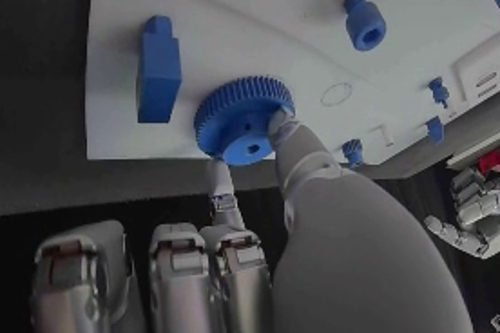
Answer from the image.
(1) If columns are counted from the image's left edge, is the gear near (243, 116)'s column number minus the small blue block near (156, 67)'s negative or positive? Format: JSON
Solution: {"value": "positive"}
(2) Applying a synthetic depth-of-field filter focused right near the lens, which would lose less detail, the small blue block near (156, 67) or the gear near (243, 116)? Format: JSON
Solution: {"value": "the small blue block"}
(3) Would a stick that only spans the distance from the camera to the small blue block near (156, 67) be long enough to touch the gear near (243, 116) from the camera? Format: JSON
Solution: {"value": "no"}
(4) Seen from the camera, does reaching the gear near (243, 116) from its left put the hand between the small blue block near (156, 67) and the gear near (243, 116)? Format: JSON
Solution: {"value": "yes"}
